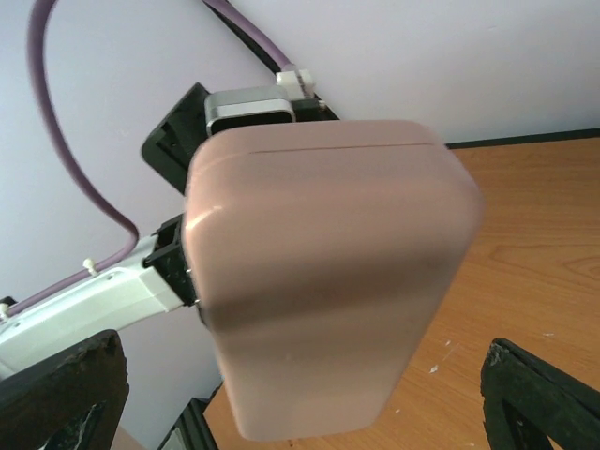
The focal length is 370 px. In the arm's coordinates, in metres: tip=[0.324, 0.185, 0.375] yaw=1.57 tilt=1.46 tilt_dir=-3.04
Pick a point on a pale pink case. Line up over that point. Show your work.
Pale pink case: at (330, 232)
Going straight down, the gripper lands at: (305, 348)
Offset right in the image ≈ 0.027 m
Offset up in the image ≈ 0.006 m
Image right, in the arm's axes = (cos(yaw), sin(yaw)) = (cos(1.57), sin(1.57)) = (0.001, 1.000)
Image up, in the arm's axes = (-sin(yaw), cos(yaw)) = (-1.000, 0.001)
Move = offset right × image right + offset up × image up = 0.027 × (0.001, 1.000) + 0.006 × (-1.000, 0.001) = (-0.006, 0.027) m
New position = tip + move = (0.324, 0.185) + (-0.006, 0.027) = (0.318, 0.212) m
Distance to move = √((-0.006)² + 0.027²) = 0.028 m
Already lined up (within 0.02 m)? 0.028 ≥ 0.02, so no
